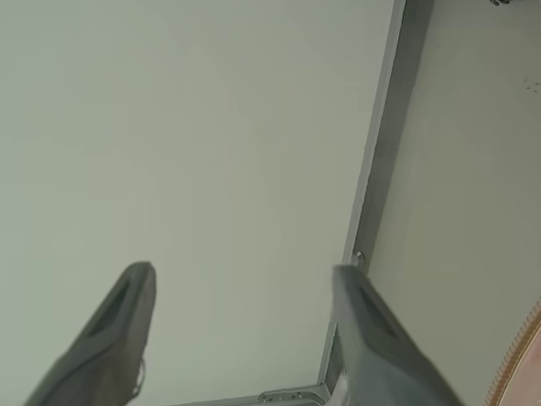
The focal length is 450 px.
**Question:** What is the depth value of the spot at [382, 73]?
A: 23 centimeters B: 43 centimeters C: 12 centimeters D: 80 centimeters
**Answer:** D: 80 centimeters

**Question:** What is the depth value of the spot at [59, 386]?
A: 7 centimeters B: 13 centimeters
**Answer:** A: 7 centimeters

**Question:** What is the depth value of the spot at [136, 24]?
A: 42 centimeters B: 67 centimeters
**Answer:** B: 67 centimeters

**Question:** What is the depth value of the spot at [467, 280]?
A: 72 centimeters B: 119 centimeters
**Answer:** A: 72 centimeters

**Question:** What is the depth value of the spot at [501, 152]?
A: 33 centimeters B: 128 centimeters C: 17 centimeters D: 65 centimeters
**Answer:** D: 65 centimeters

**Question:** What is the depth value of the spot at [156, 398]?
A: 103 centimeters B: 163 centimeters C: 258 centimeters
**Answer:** A: 103 centimeters

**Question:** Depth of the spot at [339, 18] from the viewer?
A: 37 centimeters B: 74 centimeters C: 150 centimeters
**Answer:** B: 74 centimeters

